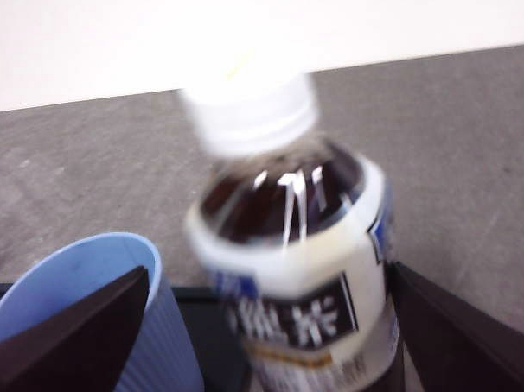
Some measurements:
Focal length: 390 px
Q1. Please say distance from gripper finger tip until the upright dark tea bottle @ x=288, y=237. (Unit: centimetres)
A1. about 3.4 centimetres

